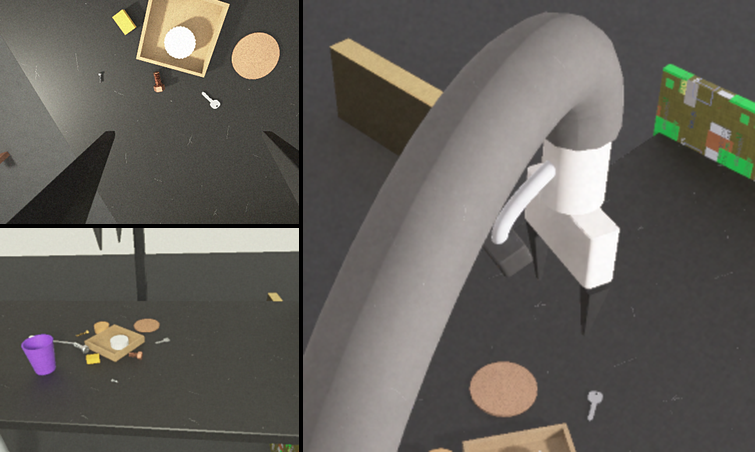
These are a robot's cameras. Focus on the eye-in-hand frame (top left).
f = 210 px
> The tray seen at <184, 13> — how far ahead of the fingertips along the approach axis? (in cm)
~29.3 cm.
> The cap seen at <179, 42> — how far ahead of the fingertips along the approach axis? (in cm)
~27.3 cm.
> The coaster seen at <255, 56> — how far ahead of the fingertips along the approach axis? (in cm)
~28.9 cm.
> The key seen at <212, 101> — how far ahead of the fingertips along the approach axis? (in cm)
~28.8 cm.
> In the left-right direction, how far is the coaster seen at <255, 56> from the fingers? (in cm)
Right 14.6 cm.
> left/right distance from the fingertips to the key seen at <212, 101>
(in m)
Right 0.071 m.
